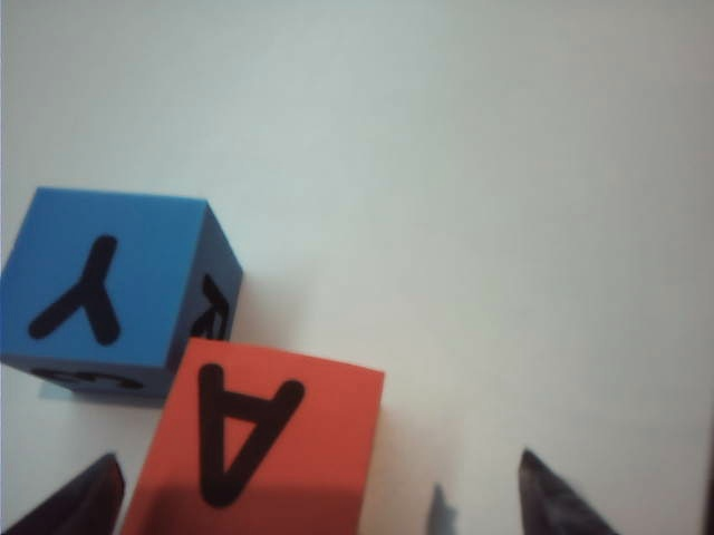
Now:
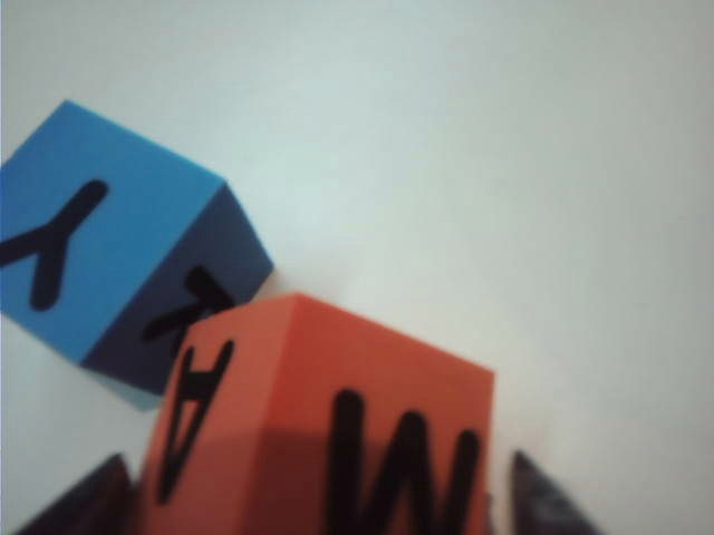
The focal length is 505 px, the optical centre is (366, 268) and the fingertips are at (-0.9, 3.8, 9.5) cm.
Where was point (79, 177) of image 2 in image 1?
[87, 238]
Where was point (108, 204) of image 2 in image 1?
[122, 251]
